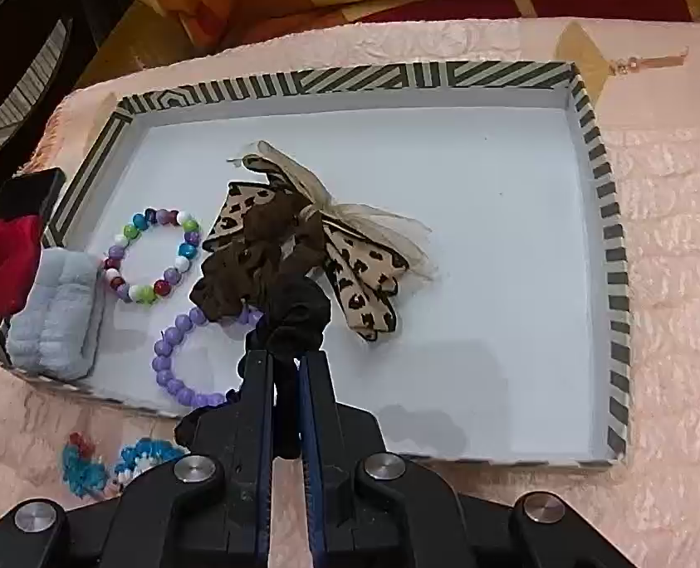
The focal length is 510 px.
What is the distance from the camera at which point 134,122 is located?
1.203 ft

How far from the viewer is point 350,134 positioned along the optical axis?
1.062 ft

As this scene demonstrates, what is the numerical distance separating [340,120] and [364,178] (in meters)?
0.06

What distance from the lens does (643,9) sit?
0.982 feet

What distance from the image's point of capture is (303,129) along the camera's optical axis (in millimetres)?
335

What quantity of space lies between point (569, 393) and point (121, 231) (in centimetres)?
28.6

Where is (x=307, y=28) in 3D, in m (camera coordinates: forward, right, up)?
(0.362, -0.028, 0.197)

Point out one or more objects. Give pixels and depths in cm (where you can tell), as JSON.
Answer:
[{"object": "black scrunchie", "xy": [299, 313], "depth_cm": 13.6}, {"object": "purple bead bracelet", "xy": [187, 362]}, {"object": "leopard bow", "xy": [311, 246], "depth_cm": 26.0}, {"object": "multicolour bead bracelet", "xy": [154, 254]}]

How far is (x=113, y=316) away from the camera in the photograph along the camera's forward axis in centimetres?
28.9

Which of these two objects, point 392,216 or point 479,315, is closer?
point 479,315

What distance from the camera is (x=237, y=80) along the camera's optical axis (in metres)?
0.33

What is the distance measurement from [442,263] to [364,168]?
0.274 ft

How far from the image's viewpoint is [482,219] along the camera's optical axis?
272 mm

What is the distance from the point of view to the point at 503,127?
0.988 feet

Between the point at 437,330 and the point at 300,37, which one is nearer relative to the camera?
the point at 437,330

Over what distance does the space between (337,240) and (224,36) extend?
24.0 cm

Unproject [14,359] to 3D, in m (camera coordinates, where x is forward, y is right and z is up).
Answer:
(0.245, -0.188, -0.048)

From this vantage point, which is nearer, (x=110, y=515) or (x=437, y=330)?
(x=110, y=515)
